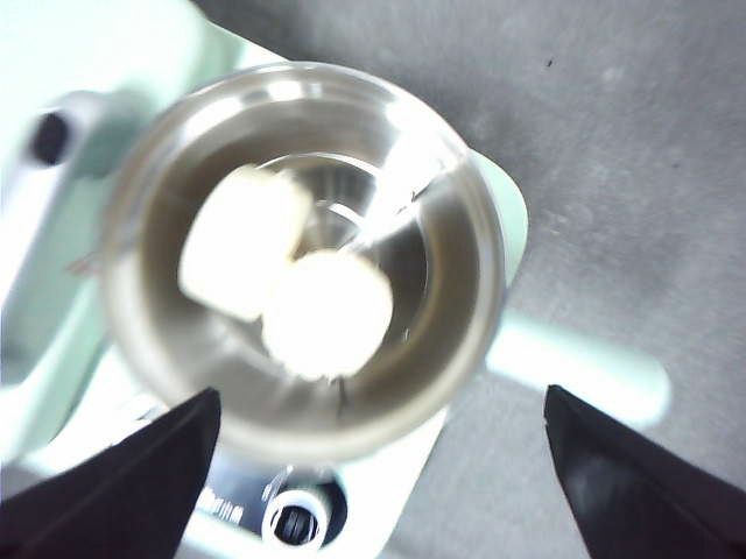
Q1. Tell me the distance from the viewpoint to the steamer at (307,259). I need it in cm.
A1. 21.2 centimeters

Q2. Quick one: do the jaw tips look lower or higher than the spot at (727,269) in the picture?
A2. lower

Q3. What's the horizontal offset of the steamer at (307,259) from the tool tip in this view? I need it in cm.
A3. 3.1 centimeters to the left

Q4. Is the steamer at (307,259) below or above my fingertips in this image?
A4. above

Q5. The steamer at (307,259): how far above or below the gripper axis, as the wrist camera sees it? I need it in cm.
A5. 0.3 centimeters up

